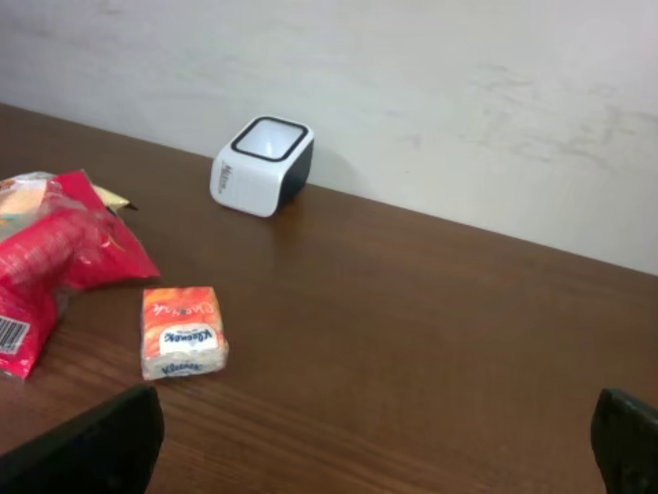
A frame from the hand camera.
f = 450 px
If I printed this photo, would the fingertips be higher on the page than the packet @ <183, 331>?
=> no
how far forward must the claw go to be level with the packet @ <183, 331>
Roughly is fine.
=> 180 millimeters
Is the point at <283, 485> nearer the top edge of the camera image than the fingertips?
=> no
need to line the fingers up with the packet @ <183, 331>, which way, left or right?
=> left
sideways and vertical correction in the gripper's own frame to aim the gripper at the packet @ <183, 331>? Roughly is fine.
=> left 134 millimeters, down 109 millimeters
